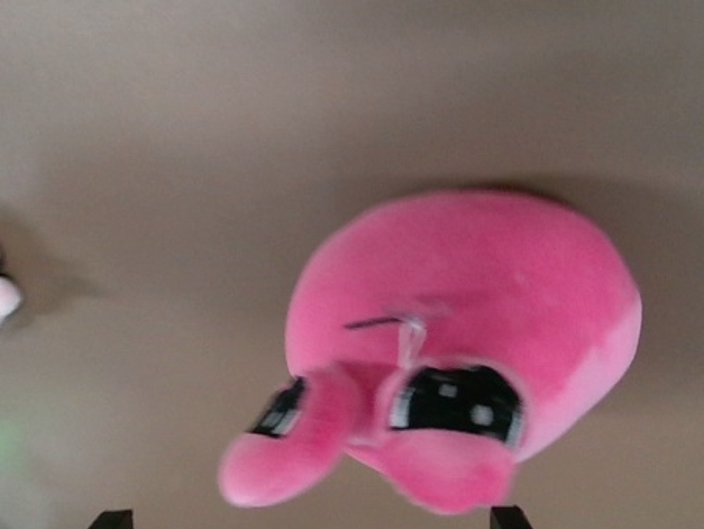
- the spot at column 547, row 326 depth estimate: 247 millimetres
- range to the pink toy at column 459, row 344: 234 millimetres
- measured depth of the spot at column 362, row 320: 266 millimetres
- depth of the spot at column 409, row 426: 210 millimetres
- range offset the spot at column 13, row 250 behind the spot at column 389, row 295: 304 millimetres
